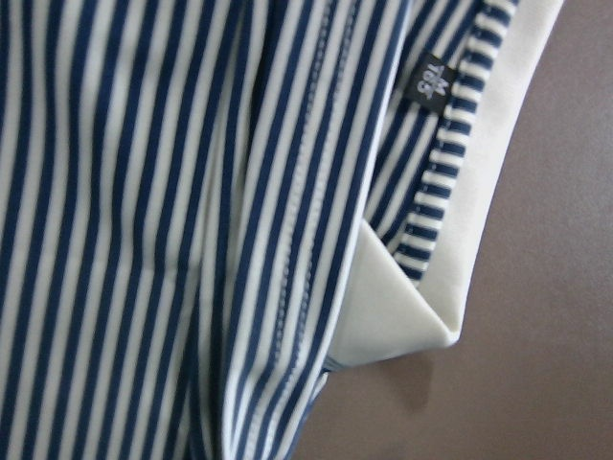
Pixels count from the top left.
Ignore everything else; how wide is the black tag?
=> 15 millimetres
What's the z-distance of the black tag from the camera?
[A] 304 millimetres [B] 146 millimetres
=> B
